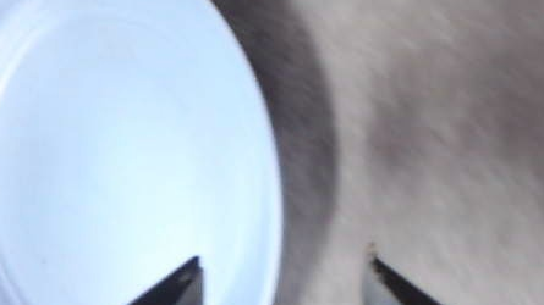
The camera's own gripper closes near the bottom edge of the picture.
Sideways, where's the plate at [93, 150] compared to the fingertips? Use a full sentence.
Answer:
To line the gripper up with the plate, it needs to move 82 mm left.
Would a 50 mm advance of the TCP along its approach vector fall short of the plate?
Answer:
Yes.
